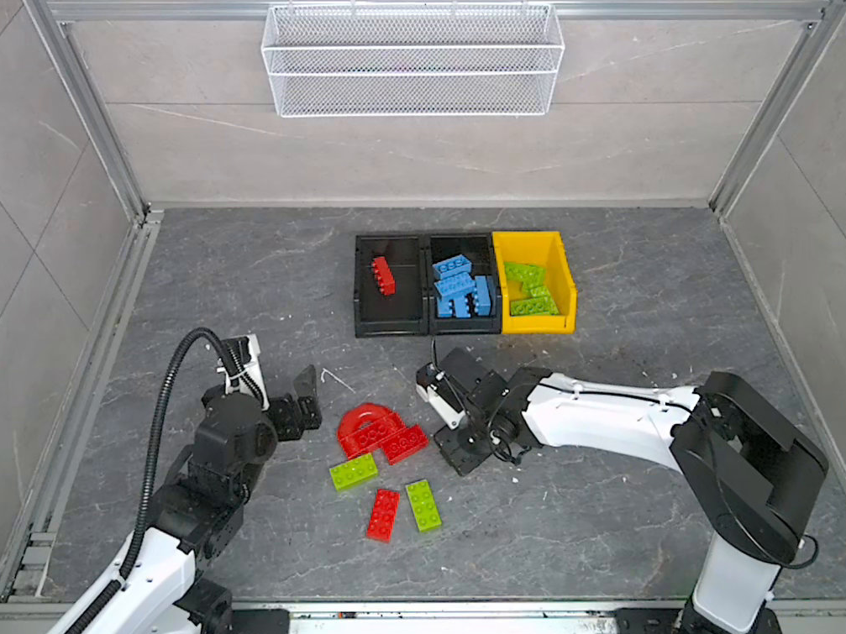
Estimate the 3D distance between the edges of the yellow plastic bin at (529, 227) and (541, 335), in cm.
19.7
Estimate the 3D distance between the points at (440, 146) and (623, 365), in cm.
51.1
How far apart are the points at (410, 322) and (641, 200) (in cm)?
59.6
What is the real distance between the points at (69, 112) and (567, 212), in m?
0.929
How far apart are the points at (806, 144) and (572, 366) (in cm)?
54.8
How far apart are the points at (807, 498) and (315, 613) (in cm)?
59.1
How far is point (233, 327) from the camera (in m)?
1.050
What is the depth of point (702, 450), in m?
0.470
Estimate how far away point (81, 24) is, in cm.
96.3
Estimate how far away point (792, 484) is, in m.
0.485
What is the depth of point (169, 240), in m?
1.185
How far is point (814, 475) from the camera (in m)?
0.496
